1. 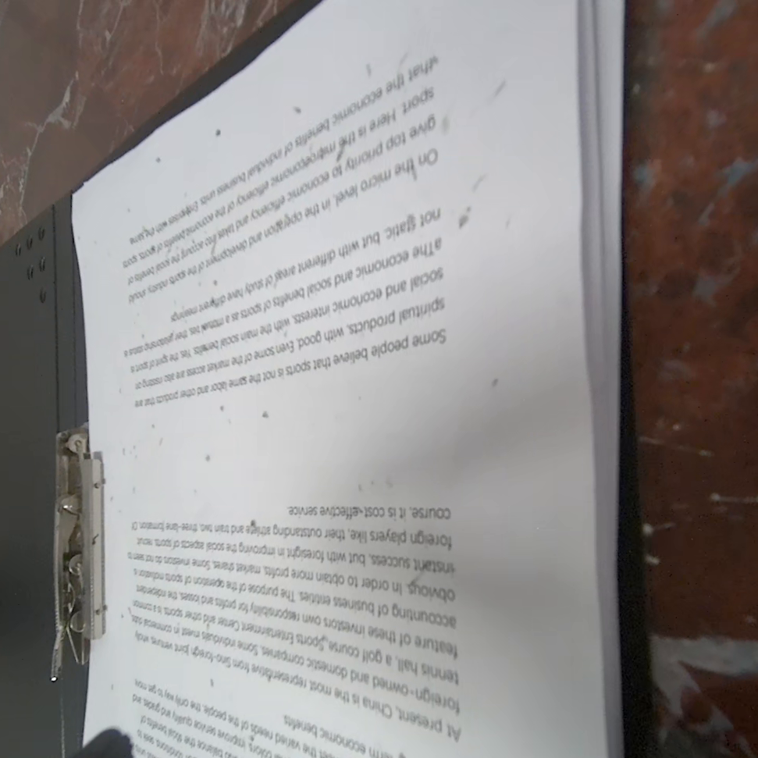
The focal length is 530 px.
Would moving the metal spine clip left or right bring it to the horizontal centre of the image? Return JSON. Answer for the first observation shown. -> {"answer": "right"}
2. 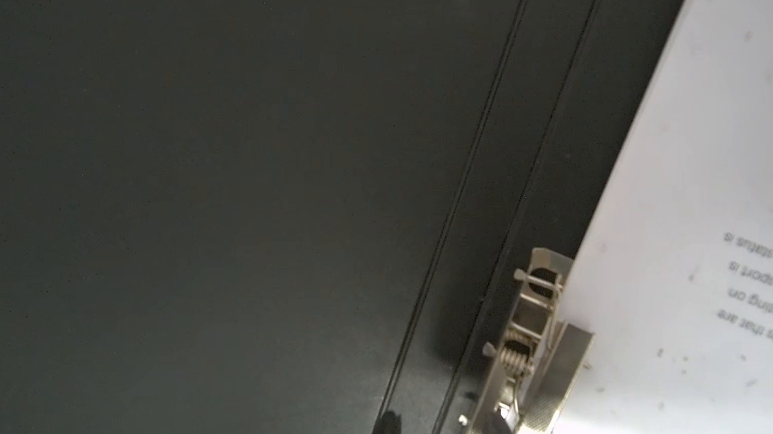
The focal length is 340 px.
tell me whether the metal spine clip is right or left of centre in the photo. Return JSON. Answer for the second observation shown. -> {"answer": "right"}
